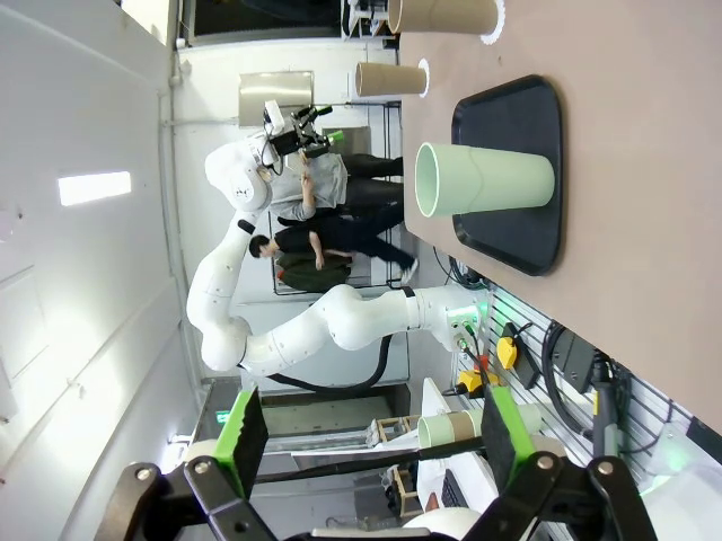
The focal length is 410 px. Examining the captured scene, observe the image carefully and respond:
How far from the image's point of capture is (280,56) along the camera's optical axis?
13.553 ft

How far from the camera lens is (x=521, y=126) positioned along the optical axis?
0.511m

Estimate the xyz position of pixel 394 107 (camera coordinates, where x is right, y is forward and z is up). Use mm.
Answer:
(337, 4243, 1913)

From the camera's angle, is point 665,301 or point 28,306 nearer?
point 665,301

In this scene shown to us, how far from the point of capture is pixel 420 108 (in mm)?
947

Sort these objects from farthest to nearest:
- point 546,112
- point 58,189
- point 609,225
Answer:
point 58,189
point 546,112
point 609,225

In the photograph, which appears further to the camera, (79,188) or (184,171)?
(184,171)

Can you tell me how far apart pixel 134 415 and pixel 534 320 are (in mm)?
3494

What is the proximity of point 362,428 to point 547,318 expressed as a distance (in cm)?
445.7

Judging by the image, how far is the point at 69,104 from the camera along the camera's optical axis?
2213 millimetres

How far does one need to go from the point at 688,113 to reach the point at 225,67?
4.947m

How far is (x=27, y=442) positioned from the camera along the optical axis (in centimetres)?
160.7

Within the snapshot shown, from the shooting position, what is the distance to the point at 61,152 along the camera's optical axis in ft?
7.190

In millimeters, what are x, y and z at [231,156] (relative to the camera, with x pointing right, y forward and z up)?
(-329, 954, 311)

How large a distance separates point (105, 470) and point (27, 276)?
1.575 meters

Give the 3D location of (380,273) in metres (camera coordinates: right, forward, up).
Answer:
(0.195, 4.691, 0.088)

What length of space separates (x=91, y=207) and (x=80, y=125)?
65.3cm

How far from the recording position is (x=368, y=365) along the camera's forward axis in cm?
468.9

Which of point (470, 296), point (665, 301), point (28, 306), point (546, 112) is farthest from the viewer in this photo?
point (28, 306)

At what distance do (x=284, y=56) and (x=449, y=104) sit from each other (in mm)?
4165

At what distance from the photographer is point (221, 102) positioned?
425.8 centimetres

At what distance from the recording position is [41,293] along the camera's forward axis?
1975 millimetres

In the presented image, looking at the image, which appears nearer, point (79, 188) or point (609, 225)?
point (609, 225)
